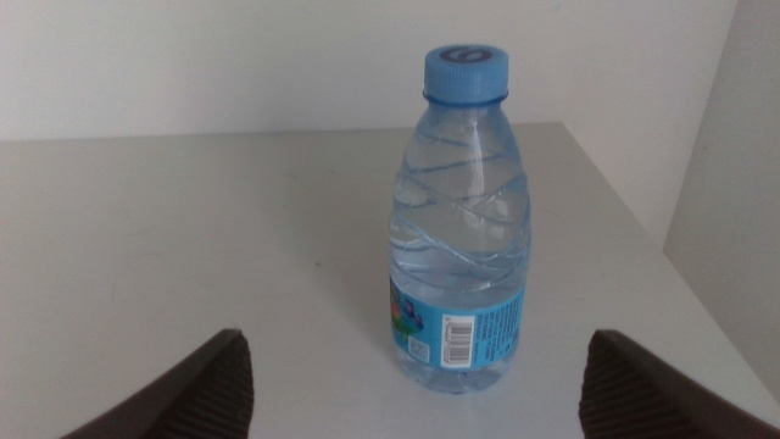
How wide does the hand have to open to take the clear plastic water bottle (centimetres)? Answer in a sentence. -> Edge to edge, the clear plastic water bottle spans 5.9 centimetres.
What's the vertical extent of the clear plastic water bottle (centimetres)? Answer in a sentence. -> As it sits, the clear plastic water bottle is 16.5 centimetres tall.
